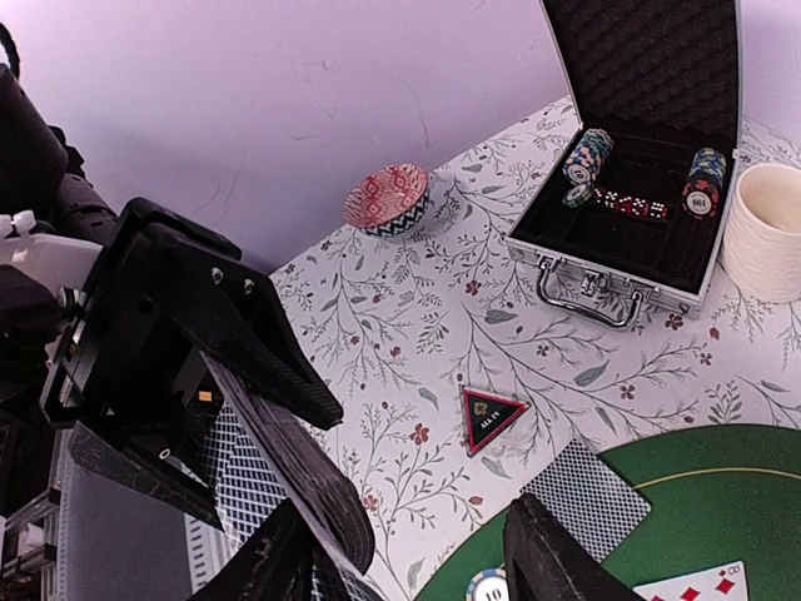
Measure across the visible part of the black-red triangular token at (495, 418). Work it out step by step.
Actual size ~ 4.8 cm
Opposite edges: (465, 422), (520, 416)
Size in pixels = sqrt((520 - 465)**2 + (422 - 416)**2) = 55 px
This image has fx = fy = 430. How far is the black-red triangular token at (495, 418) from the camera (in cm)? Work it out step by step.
Distance = focal length * actual size / size in pixels = 430 * 4.8 / 55 = 37.5 cm
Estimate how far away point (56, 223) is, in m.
0.146
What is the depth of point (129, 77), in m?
0.436
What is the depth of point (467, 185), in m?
0.550
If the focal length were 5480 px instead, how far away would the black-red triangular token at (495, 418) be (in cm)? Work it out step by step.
Distance = focal length * actual size / size in pixels = 5480 * 4.8 / 55 = 478.3 cm
